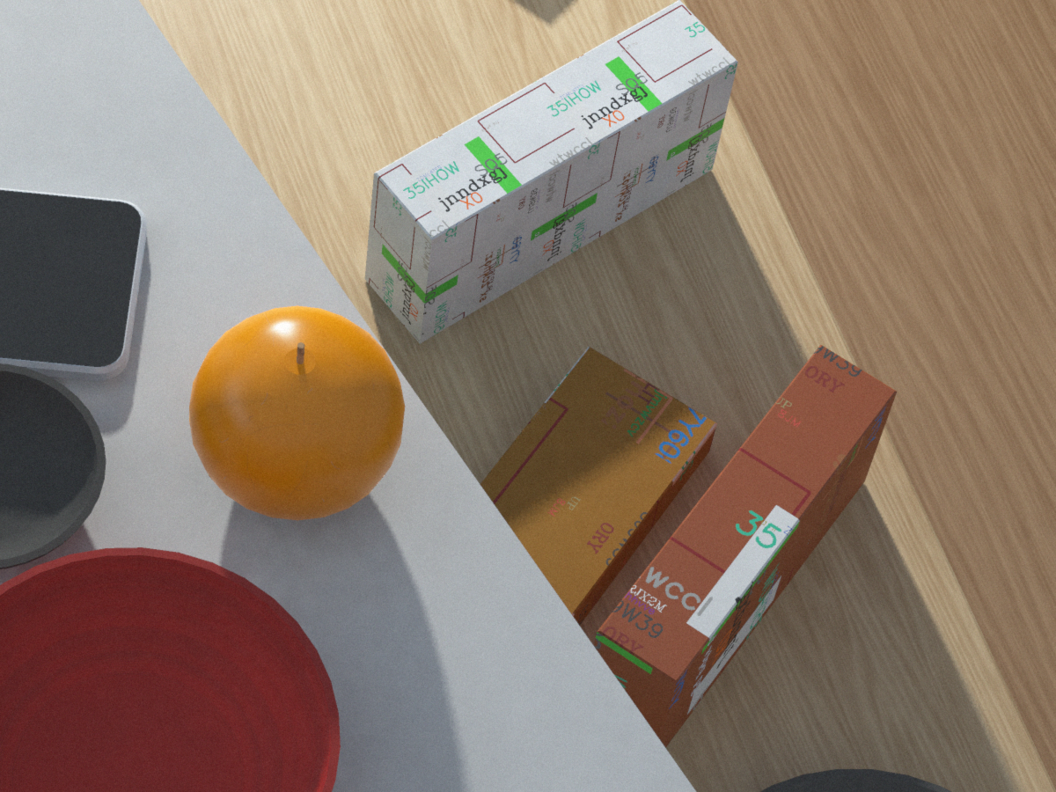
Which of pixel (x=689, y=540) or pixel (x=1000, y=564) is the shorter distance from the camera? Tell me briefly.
Pretty sure it's pixel (x=689, y=540).
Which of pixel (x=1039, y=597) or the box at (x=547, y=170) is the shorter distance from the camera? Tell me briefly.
Pretty sure it's the box at (x=547, y=170).
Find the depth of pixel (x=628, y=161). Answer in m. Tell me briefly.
Depth: 1.48 meters.
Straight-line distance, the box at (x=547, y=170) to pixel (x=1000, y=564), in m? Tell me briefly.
Close to 0.94 meters.
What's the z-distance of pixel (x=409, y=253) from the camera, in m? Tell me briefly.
1.44 meters or so.
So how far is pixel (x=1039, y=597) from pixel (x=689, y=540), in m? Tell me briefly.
~0.98 meters
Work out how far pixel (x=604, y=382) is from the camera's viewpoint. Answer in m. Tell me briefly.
I'd say 1.45 meters.
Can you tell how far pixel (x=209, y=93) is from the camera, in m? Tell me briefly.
Somewhere near 1.54 meters.
